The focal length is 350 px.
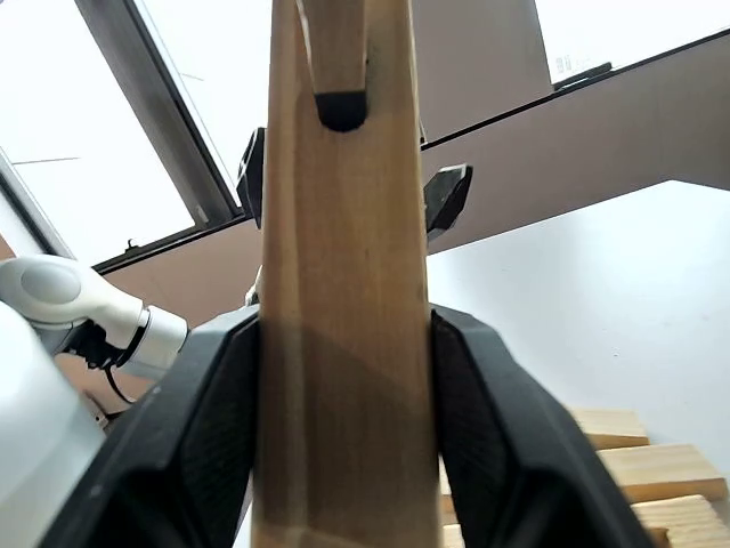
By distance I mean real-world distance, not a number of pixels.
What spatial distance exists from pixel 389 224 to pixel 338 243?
0.047 feet

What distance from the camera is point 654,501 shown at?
225 mm

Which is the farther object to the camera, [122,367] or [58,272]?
[122,367]

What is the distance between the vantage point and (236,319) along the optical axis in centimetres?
8.8

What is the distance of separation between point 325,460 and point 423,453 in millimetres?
23

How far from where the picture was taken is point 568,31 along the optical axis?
121.8 cm

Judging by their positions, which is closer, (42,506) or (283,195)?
(283,195)

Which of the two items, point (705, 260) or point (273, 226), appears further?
point (705, 260)

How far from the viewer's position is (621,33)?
1.20 m

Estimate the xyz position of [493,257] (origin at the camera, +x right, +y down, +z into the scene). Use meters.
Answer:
(0.283, -0.074, 0.704)

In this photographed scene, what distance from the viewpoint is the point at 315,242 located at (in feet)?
0.29

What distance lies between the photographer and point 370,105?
0.309 ft

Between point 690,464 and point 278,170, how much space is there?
0.33 m

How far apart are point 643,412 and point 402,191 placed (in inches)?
13.88

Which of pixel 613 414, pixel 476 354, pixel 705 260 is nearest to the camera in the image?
pixel 476 354

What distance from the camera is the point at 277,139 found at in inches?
3.71

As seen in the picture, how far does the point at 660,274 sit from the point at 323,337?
56.7cm

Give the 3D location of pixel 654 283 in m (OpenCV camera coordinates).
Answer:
(0.393, -0.013, 0.453)

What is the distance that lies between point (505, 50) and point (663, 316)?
1.16 meters

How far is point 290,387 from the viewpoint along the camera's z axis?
0.08 meters

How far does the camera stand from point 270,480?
81mm

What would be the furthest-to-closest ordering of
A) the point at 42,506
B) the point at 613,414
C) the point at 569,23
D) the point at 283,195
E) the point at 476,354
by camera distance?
the point at 569,23 > the point at 613,414 > the point at 42,506 > the point at 283,195 > the point at 476,354

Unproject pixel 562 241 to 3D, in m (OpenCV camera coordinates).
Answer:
(0.394, -0.099, 0.654)
